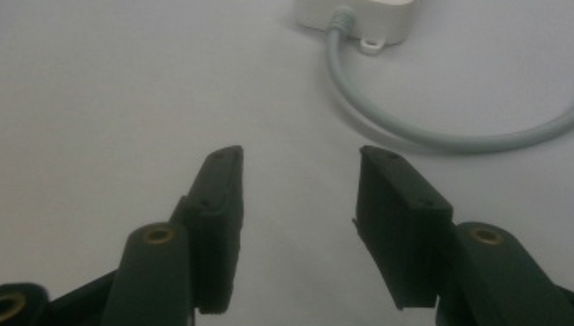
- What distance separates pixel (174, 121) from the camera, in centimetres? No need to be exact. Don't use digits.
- Nineteen centimetres.
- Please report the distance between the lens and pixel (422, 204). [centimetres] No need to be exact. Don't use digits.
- Seven centimetres.
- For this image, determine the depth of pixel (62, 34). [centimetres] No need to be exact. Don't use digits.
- Twenty-four centimetres.
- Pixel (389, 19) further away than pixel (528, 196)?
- Yes.
